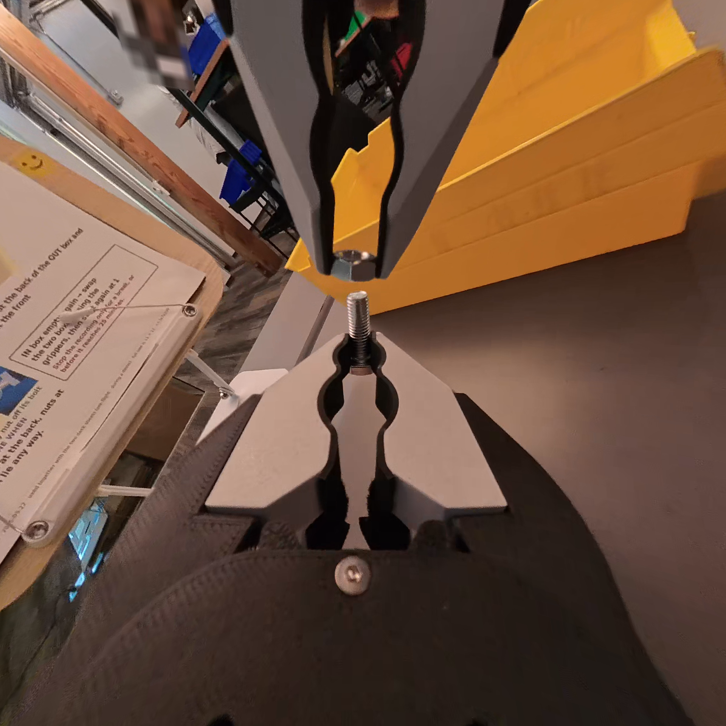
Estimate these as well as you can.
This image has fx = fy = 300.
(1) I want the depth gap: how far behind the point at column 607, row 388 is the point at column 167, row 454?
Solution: 85.7 in
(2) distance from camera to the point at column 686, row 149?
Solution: 5.7 in
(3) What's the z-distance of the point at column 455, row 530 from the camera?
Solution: 2.4 in
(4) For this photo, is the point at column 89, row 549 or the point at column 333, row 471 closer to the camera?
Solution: The point at column 333, row 471
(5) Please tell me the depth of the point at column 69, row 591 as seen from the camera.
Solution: 89.3 in
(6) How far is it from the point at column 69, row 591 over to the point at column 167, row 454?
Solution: 47.7 in
